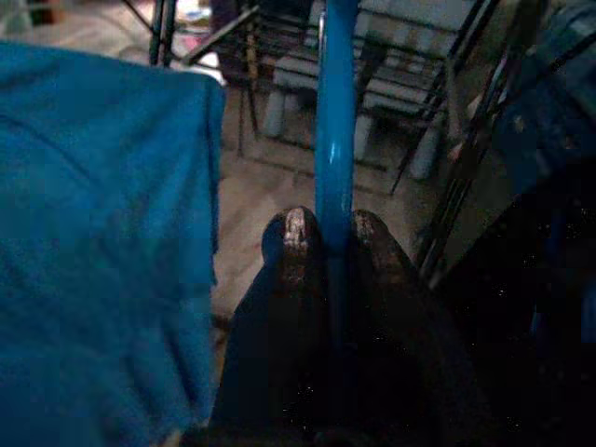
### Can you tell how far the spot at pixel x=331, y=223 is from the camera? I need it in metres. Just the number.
0.085

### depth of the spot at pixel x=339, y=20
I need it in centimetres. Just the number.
8.9

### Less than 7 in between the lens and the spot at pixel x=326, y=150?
yes

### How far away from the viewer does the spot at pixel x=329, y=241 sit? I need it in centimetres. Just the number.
8.5

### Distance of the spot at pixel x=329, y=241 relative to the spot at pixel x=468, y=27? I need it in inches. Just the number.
37.5

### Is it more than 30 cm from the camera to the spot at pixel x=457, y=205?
yes

